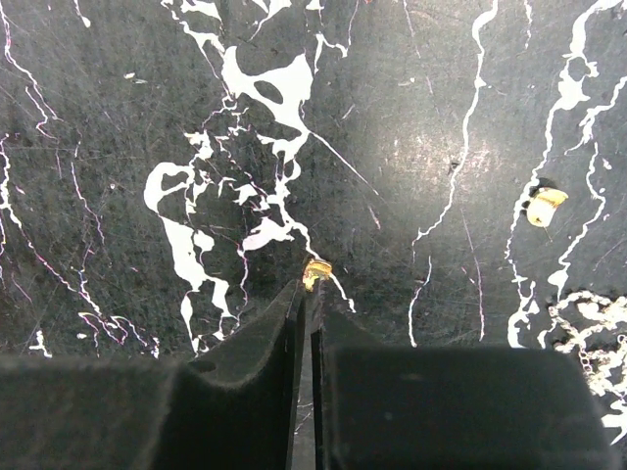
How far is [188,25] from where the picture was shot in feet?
0.412

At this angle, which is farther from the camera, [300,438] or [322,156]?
[300,438]

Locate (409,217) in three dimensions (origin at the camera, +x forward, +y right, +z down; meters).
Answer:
(0.150, 0.034, -0.006)

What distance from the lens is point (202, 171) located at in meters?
0.146

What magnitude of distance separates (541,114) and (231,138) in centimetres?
10.0

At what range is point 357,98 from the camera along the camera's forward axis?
13.3 centimetres

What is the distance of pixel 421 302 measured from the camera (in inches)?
6.56

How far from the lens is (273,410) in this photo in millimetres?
81

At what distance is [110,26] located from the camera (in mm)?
127

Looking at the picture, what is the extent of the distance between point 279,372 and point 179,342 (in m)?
0.104

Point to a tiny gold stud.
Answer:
(316,271)

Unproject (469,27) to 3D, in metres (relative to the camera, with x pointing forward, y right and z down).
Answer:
(0.122, 0.046, -0.061)

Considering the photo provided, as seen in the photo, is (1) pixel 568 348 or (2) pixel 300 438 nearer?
(1) pixel 568 348

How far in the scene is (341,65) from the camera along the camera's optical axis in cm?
12.9

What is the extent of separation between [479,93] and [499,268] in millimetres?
66

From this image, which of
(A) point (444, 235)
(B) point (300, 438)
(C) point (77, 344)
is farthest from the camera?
(B) point (300, 438)

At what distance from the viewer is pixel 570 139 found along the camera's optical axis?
0.443 ft

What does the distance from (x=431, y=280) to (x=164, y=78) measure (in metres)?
0.116
